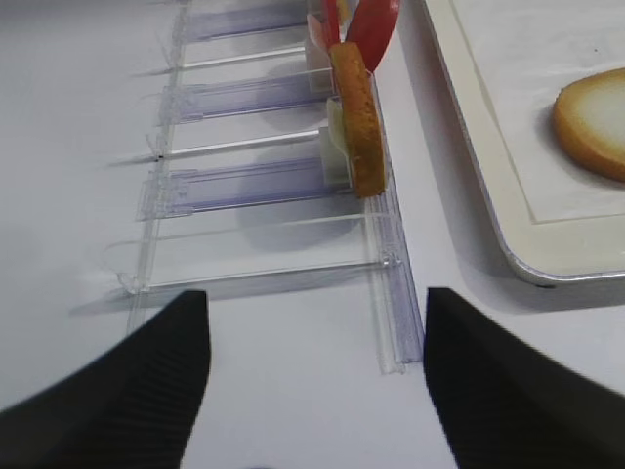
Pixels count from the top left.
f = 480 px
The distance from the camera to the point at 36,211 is three hundred seventy-two millimetres.
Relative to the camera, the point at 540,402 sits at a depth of sixty-eight millimetres.
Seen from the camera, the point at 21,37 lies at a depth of five hundred eleven millimetres.
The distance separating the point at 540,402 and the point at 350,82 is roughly two hundred twenty-four millimetres.
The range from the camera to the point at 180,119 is four hundred ten millimetres.
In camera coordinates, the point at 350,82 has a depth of two hundred sixty-eight millimetres.
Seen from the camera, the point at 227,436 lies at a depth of two hundred sixty-four millimetres.
